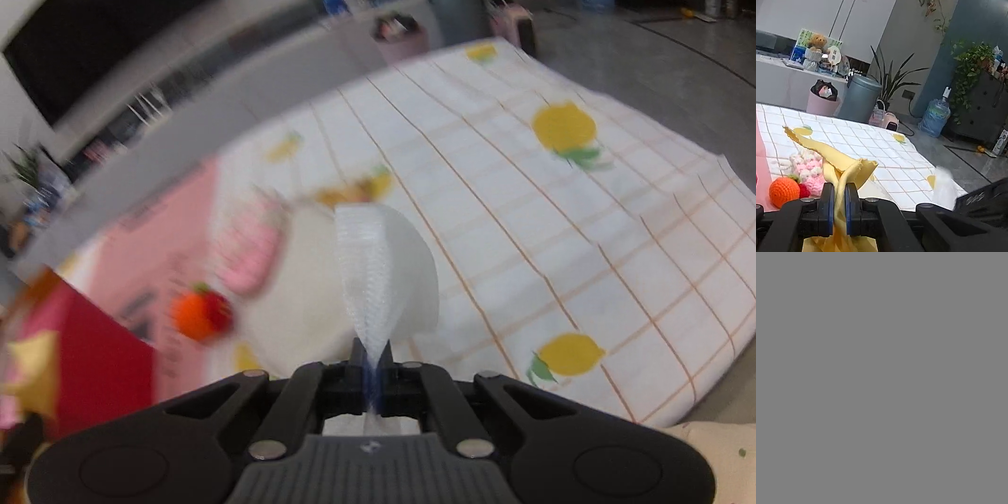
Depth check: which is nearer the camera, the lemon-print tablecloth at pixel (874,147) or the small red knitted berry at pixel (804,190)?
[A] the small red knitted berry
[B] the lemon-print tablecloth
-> [A] the small red knitted berry
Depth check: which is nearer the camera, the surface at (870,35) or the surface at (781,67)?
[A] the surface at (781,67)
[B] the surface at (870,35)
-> [A] the surface at (781,67)
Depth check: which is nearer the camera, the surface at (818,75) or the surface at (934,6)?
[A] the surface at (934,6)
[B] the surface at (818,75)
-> [B] the surface at (818,75)
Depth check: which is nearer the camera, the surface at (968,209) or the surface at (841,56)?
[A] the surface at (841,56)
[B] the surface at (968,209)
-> [B] the surface at (968,209)
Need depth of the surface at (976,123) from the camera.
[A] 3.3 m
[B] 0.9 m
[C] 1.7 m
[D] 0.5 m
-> [A] 3.3 m
